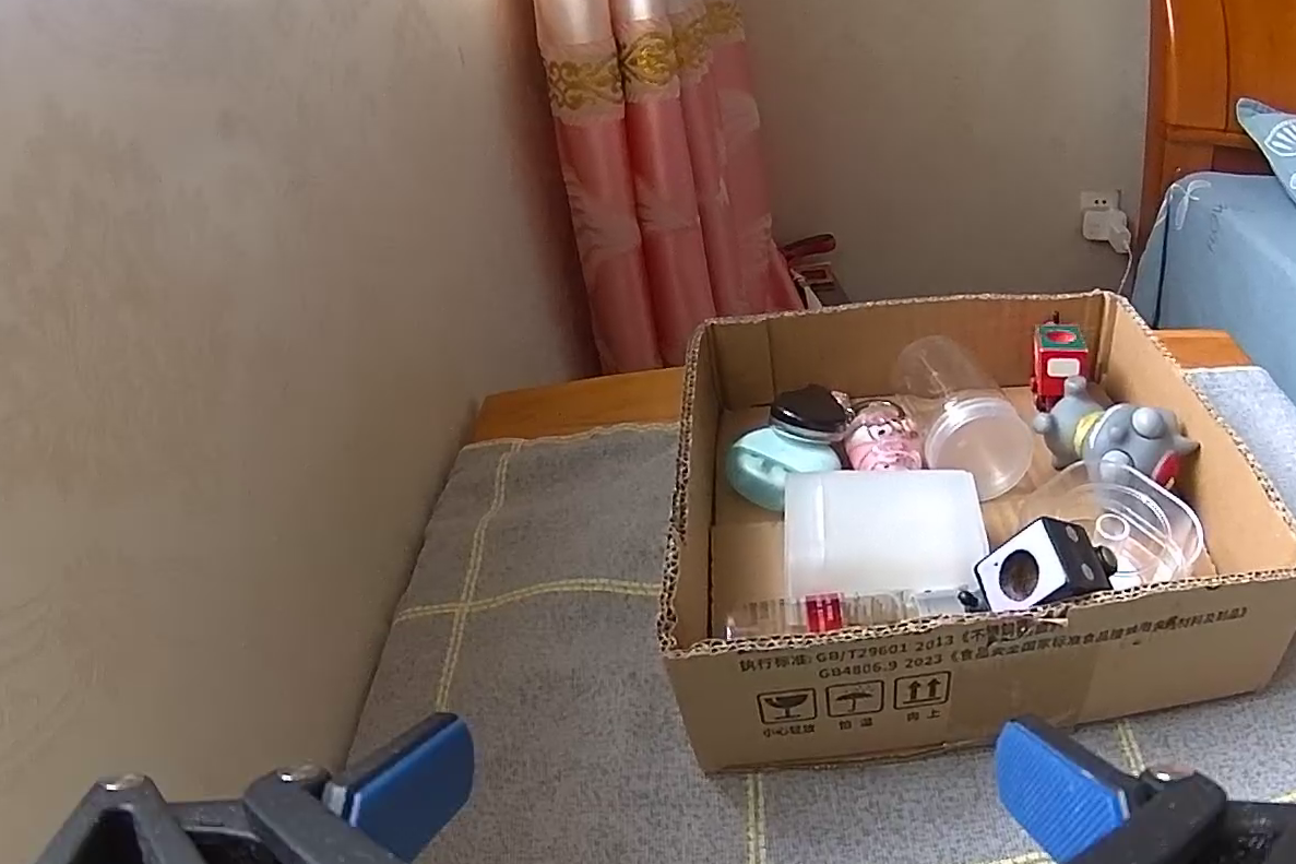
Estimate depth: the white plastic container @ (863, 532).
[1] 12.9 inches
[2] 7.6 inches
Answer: 1
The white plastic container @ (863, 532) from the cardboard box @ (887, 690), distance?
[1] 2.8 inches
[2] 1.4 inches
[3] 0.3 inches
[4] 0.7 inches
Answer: 1
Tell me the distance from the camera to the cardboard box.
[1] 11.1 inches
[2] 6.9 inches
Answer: 1
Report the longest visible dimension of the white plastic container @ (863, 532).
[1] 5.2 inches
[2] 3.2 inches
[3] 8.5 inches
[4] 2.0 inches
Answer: 2
